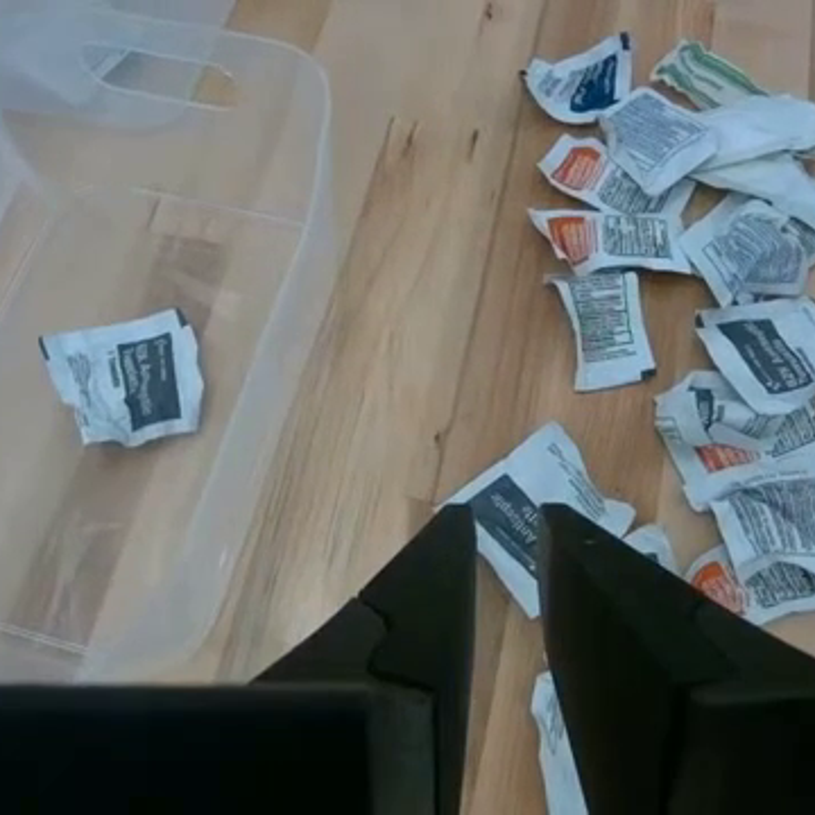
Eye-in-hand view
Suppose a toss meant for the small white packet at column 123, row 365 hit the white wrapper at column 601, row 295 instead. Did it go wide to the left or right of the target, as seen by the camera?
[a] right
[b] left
[a] right
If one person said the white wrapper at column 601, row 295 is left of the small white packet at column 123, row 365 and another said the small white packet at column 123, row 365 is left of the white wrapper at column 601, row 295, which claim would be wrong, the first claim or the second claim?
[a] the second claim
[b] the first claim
[b] the first claim
